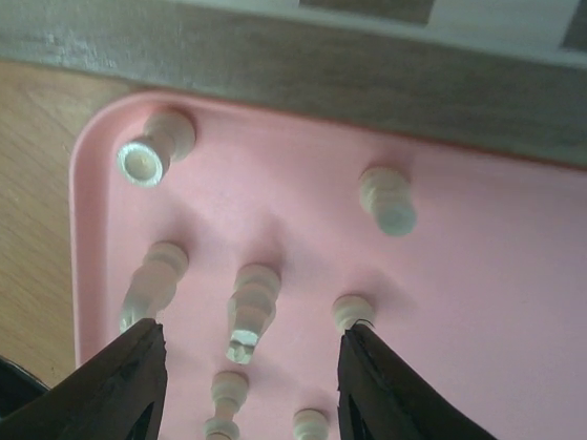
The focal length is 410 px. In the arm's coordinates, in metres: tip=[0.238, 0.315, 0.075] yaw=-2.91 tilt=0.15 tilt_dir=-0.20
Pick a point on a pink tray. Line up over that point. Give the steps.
Pink tray: pixel (478, 294)
Spot straight below the gripper: (278, 232)
Error right in the picture ≈ 0.072 m
Error up in the picture ≈ -0.020 m
Picture right, in the arm's axes = (cos(yaw), sin(yaw)) = (cos(-2.91), sin(-2.91)) = (-0.973, -0.230)
Picture up, in the arm's axes = (-sin(yaw), cos(yaw)) = (0.230, -0.973)
Move = error right × picture right + error up × picture up = 0.072 × (-0.973, -0.230) + (-0.020) × (0.230, -0.973) = (-0.075, 0.003) m
Goal = tip + move = (0.238, 0.315) + (-0.075, 0.003) = (0.163, 0.318) m
Length of the move = √((-0.075)² + 0.003²) = 0.075 m
Lined up before moving (within 0.02 m)? 0.075 ≥ 0.02, so no
